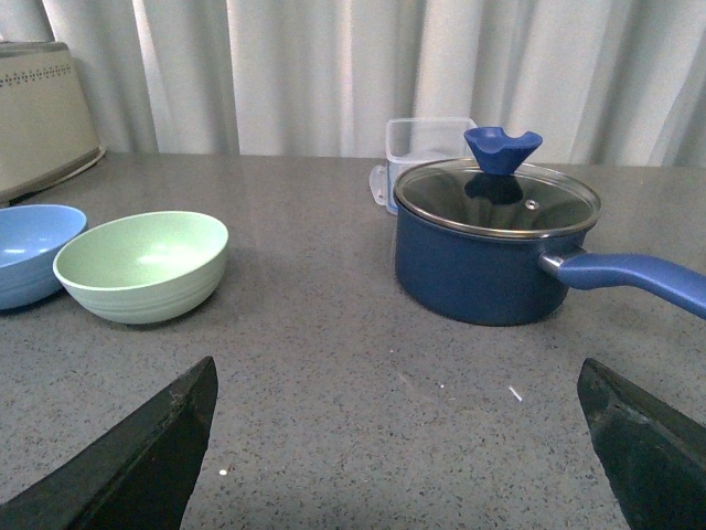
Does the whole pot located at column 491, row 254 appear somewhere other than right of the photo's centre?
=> no
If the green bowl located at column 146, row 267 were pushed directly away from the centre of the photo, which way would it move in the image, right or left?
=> left
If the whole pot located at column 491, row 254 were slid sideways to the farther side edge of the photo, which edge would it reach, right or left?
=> left
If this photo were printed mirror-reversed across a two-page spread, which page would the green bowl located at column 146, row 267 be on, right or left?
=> right
